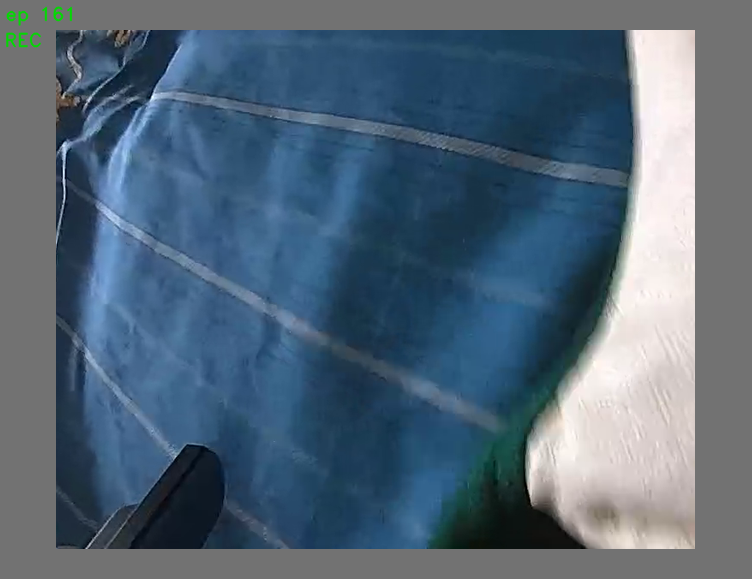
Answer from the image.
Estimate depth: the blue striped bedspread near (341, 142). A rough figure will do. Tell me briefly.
I'd say 172 millimetres.
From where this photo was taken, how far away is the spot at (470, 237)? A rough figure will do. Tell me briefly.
It's 140 millimetres away.
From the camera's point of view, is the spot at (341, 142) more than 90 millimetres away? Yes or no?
yes
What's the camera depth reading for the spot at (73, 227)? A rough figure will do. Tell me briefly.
Approximately 275 millimetres.
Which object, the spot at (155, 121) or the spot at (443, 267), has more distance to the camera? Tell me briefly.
The more distant is the spot at (155, 121).
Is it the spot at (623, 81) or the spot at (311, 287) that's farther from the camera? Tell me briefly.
The farther one is the spot at (311, 287).
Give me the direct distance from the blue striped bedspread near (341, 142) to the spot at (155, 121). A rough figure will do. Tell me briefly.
Approximately 131 millimetres.
